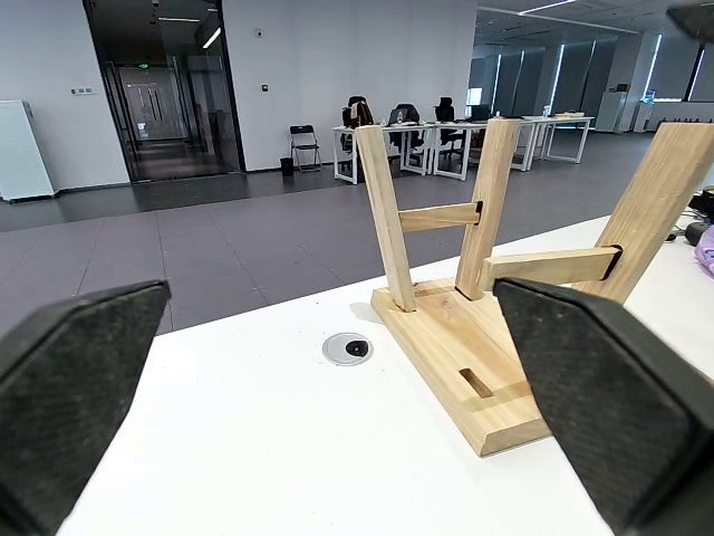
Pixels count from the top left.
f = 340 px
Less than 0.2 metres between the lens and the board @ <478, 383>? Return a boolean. false
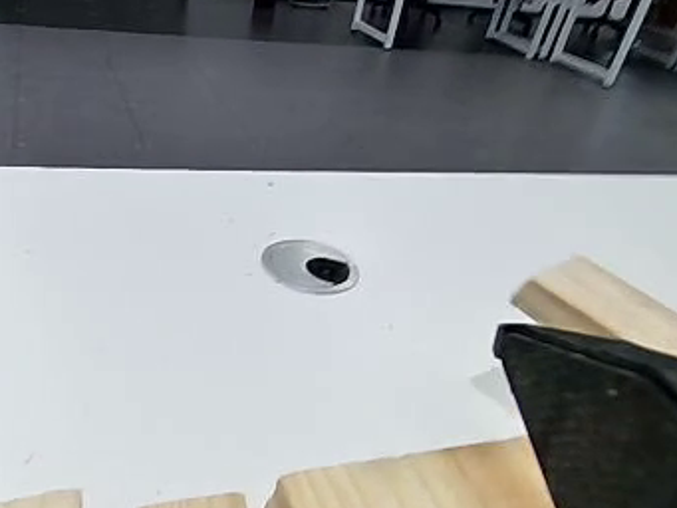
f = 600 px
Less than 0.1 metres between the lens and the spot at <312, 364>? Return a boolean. false
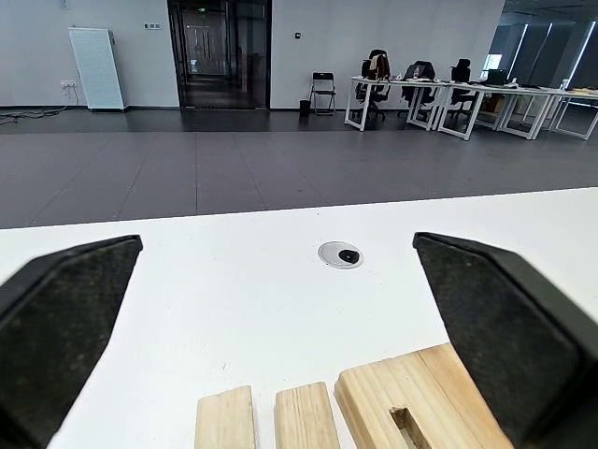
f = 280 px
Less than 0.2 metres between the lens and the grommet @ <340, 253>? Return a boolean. false
